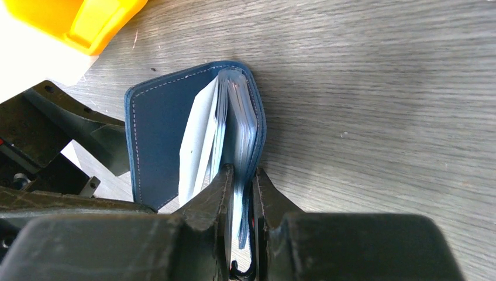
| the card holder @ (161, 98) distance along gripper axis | 2 cm |
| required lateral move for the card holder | left |
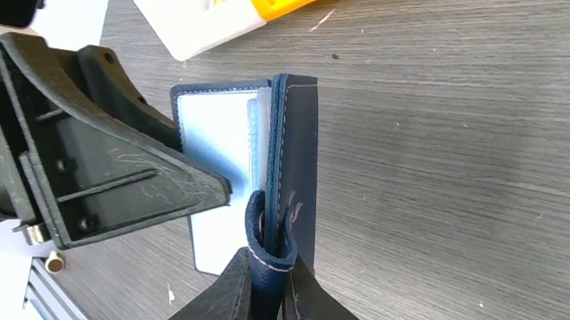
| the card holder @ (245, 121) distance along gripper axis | 7 cm |
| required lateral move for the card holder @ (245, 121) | left |
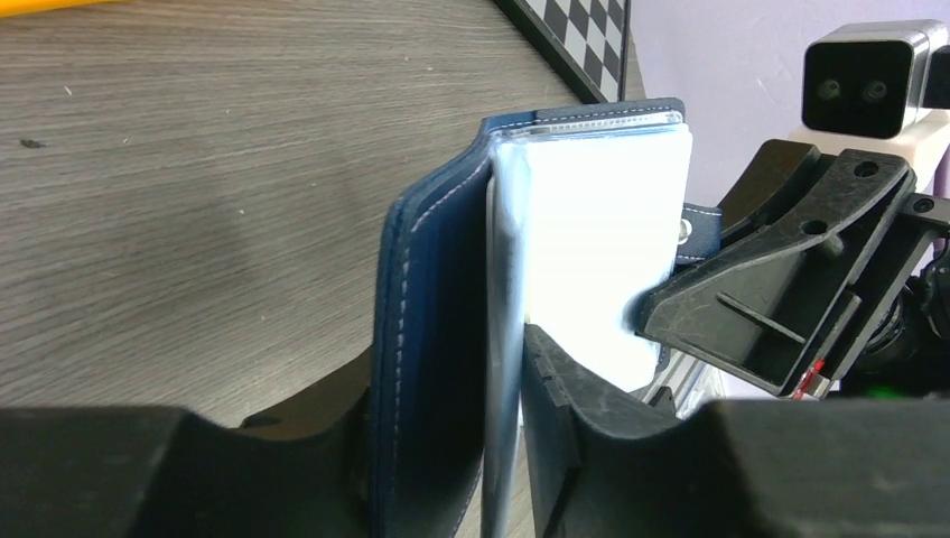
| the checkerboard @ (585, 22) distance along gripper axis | 43 cm |
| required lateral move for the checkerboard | right |
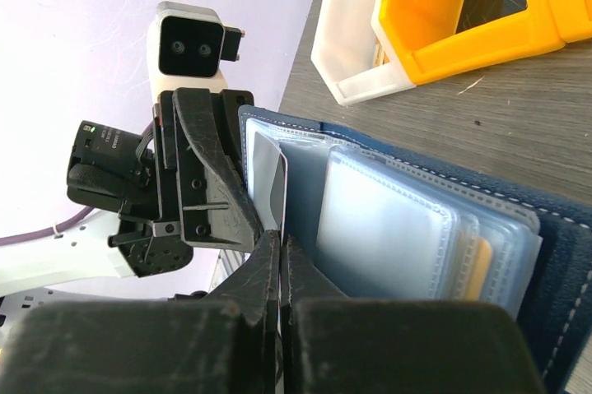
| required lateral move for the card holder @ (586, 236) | right |
